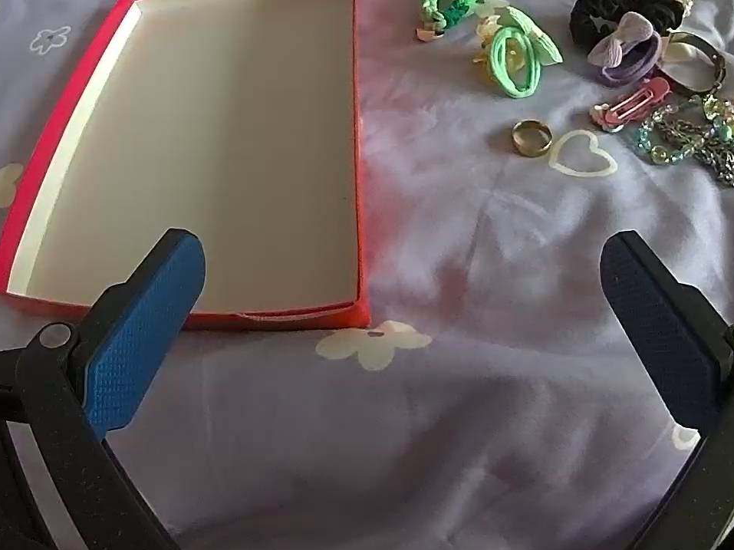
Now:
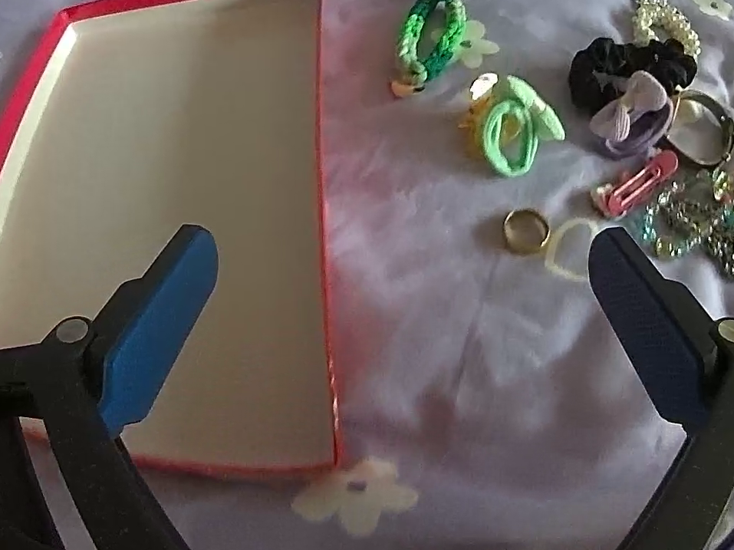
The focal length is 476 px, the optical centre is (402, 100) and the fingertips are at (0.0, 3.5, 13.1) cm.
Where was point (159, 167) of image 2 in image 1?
[216, 106]
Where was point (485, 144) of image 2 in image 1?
[494, 67]
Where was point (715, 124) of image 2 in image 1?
[708, 63]
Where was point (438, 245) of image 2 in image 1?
[454, 148]
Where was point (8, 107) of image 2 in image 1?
[76, 70]
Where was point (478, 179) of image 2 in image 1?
[489, 99]
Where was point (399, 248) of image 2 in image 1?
[421, 151]
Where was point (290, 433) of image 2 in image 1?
[319, 290]
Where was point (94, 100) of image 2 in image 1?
[158, 59]
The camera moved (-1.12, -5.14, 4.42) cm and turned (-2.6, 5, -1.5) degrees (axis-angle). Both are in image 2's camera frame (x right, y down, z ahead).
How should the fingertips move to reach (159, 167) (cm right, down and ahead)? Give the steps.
In image 1: (216, 106)
Lens distortion: too large to triangulate
Depth ≈ 23.2 cm
Right of the camera ≈ -13.2 cm
Down from the camera ≈ 3.7 cm
Offset = (right, down, depth) - fingertips = (-13.2, 3.7, 23.2) - (0.0, 3.5, 13.1) = (-13.2, 0.2, 10.1) cm
Would closing now pinch that exact spot? no
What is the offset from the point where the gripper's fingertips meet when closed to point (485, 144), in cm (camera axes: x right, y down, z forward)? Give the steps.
In image 1: (494, 67)
Lens distortion: small
With the camera's turn undone = (494, 67) rotated by (2.6, -5, 1.5) degrees = (453, 48)
Parallax in y = 48 - 144 = -96 px
Pixels from centre = 48 - 100 = -52 px
Depth = (focal length * move down - pixels from centre * move ahead) / parallax = (476 * (-5.14) - (-52) * 4.42) / (-96) = (-2446.64 - (-229.84)) / (-96) = -2216.8 / (-96) = 23.1 cm
Right of the camera = (x - centre x) * depth / focal length = (485 - 402) * 23.1 / 476 = 4.0 cm
Down from the camera = (y - centre y) * depth / focal length = (144 - 100) * 23.1 / 476 = 2.1 cm
Offset = (right, down, depth) - fingertips = (4.0, 2.1, 23.1) - (0.0, 3.5, 13.1) = (4.0, -1.4, 10.0) cm
Would closing now pinch that exact spot? no
